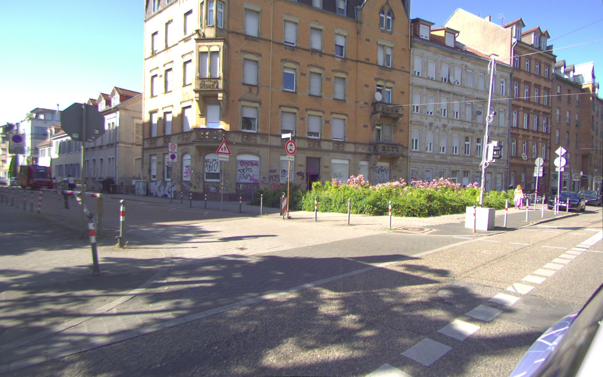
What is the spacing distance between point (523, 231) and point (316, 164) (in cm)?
1641

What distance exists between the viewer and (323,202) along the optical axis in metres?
16.2

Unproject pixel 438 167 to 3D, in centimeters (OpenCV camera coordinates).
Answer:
(1407, -162, 3098)

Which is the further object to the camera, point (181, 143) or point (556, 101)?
point (556, 101)

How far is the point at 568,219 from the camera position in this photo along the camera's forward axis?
15.6 meters

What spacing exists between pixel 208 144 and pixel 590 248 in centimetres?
1978

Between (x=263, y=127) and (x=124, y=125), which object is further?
(x=124, y=125)

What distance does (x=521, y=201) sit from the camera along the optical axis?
21.6 meters

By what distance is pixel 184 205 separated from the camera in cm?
1862

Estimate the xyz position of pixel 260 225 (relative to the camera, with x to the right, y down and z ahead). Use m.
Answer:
(-1.28, 1.34, 10.69)

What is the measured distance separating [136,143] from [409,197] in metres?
28.5

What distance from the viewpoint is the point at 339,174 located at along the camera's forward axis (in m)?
26.5

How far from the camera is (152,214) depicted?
13204mm

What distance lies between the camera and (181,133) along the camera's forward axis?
77.6 ft

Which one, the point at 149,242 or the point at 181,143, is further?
the point at 181,143

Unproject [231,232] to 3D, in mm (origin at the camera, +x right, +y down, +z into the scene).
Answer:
(-1988, 1364, 9383)

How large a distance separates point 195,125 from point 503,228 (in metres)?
19.5

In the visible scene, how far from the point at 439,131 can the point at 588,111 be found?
100 feet

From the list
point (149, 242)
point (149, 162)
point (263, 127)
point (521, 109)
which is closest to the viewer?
point (149, 242)

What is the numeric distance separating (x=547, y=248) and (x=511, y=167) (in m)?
33.5

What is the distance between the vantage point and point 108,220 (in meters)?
11.3

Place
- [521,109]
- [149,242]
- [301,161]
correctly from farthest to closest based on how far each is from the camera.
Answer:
[521,109], [301,161], [149,242]

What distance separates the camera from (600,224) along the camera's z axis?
1332 centimetres
